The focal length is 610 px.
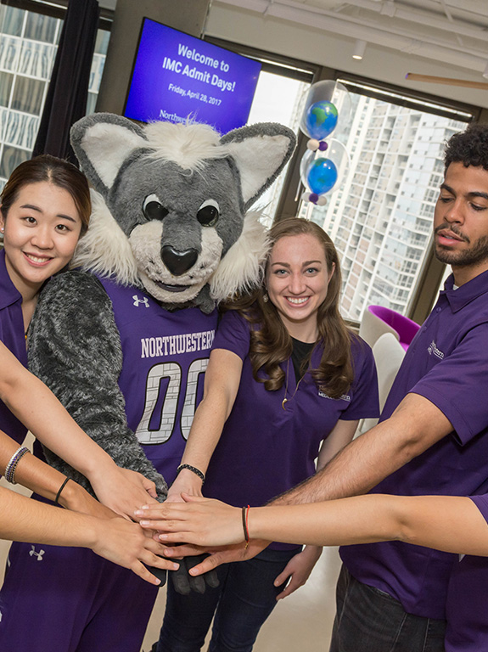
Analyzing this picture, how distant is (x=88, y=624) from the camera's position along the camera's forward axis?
4.99ft

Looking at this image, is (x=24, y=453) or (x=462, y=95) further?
(x=462, y=95)

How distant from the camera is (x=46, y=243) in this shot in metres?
1.48

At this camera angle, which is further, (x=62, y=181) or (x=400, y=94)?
(x=400, y=94)

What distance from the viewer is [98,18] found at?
5098 mm

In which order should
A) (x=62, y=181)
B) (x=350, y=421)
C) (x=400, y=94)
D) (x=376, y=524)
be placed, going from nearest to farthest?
(x=376, y=524), (x=62, y=181), (x=350, y=421), (x=400, y=94)

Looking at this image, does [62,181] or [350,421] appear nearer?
[62,181]

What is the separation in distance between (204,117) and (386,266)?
10.7 ft

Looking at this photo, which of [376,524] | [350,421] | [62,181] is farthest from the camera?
[350,421]

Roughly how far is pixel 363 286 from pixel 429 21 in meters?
2.97

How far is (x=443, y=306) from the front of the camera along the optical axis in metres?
1.70

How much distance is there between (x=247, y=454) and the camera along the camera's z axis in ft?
5.55

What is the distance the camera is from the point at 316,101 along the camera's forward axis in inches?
207

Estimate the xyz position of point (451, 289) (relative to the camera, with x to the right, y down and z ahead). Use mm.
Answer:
(574, -102, 1683)

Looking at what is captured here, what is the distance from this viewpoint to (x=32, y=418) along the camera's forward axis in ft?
4.44

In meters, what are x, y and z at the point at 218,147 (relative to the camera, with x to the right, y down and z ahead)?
(-0.07, -0.49, 1.67)

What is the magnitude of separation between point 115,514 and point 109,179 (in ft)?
2.81

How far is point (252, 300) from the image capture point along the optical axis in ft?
5.79

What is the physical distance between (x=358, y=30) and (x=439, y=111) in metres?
1.59

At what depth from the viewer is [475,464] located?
4.87ft

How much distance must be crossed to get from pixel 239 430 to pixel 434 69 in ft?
19.4

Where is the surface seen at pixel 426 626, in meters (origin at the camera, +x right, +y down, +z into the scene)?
(0.46, 0.76, 1.54)

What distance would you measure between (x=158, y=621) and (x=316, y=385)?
1376 millimetres
